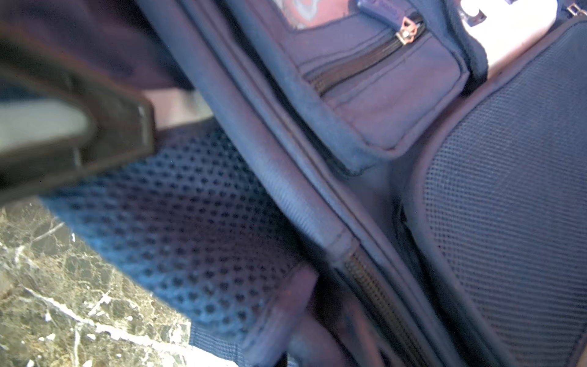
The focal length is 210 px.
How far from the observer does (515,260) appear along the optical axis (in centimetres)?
8.0

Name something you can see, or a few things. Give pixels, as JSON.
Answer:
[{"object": "zip", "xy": [378, 302]}]

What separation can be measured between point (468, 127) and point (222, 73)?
105 millimetres

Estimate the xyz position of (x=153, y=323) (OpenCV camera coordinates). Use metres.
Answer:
(-0.139, 0.126, 0.207)

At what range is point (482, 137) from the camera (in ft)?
0.30

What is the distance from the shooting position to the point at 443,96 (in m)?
0.09

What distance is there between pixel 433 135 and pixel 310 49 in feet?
0.20

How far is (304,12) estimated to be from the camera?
0.08 m

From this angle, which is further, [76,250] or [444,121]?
[76,250]

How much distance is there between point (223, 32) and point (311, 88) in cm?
3.0

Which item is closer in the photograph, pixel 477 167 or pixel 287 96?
pixel 287 96

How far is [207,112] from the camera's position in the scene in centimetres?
6.5

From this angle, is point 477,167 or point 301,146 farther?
point 477,167

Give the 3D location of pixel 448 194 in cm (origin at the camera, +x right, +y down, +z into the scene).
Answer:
(6.3, 0.2, 8.2)

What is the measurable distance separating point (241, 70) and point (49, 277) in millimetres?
339

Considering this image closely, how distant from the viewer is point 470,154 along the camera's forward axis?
8.9 cm

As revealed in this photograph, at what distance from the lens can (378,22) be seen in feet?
0.32

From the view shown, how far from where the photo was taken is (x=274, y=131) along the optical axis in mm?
64
